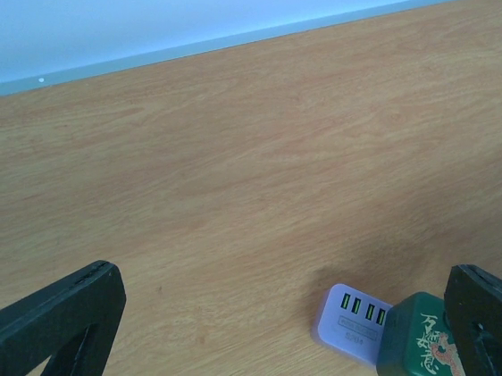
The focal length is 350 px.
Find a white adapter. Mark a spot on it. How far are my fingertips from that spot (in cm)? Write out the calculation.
Where the fingertips would meet: at (285, 282), depth ≈ 9.5 cm
White adapter: at (350, 321), depth ≈ 28.2 cm
Ahead = object depth − fingertip depth = 28.2 − 9.5 = 18.7 cm
Right of the fingertips ≈ 5.4 cm
Down from the fingertips ≈ 9.8 cm
Straight-line distance = √(ahead² + right² + down²) = √(18.7² + 5.4² + 9.8²) = 21.8 cm
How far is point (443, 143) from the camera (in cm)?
42.2
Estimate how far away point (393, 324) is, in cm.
25.9
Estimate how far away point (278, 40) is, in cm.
48.6
